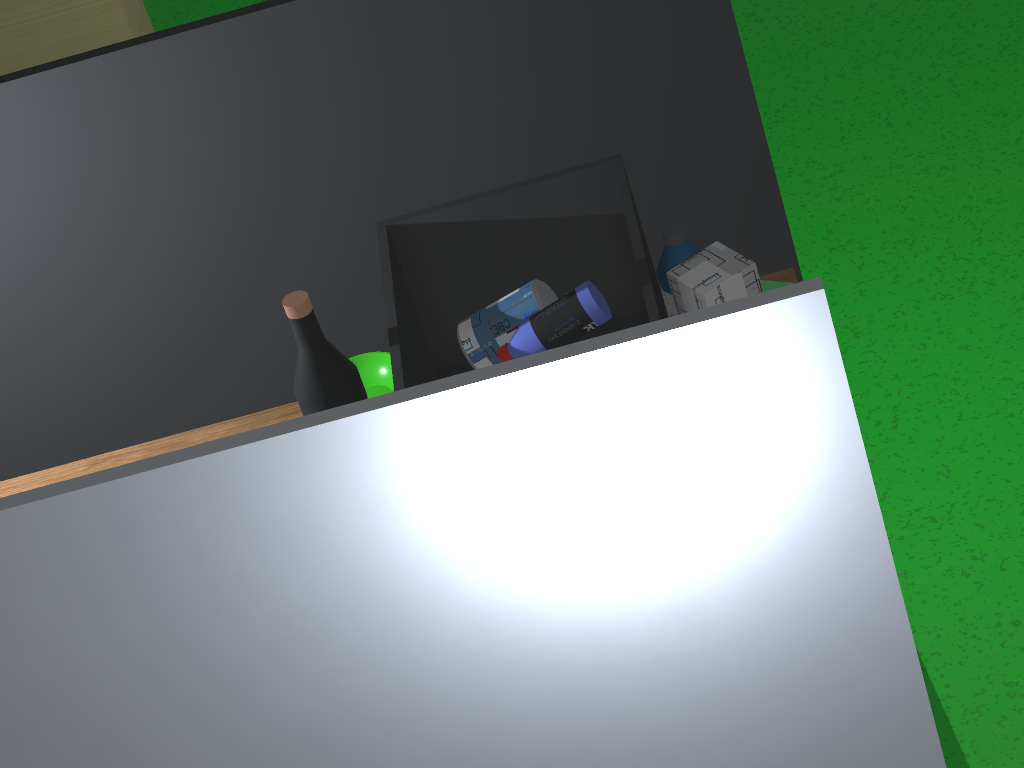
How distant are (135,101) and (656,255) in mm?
691

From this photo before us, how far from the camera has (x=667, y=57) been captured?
3.810m

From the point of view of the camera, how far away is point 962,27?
5321mm

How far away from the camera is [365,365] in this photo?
3809 millimetres

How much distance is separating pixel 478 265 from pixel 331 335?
1.153ft

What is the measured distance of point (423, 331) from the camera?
148.22 inches

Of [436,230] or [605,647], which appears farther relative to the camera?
[436,230]

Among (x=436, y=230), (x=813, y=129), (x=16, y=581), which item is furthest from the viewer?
(x=813, y=129)

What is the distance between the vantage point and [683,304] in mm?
3497

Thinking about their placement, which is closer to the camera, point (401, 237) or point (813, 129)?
point (401, 237)

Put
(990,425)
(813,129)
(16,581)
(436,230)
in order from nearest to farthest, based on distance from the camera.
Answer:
(16,581), (436,230), (990,425), (813,129)

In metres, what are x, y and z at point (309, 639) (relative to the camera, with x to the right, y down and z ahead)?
(-0.191, 0.241, 2.947)

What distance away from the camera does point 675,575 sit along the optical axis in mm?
2939

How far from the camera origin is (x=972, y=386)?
4.524 meters

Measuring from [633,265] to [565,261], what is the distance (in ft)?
0.271

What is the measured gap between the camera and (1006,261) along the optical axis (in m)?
4.747

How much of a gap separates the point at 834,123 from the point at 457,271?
161.2cm

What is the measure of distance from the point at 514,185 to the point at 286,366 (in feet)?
1.663

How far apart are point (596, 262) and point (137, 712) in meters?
0.992

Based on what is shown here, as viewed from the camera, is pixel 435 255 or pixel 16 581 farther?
pixel 435 255

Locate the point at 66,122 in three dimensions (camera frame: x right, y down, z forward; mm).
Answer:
(-542, -318, 3795)

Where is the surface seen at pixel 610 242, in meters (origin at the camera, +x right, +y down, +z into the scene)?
(0.117, -0.169, 3.717)

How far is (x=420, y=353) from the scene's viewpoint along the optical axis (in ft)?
12.014
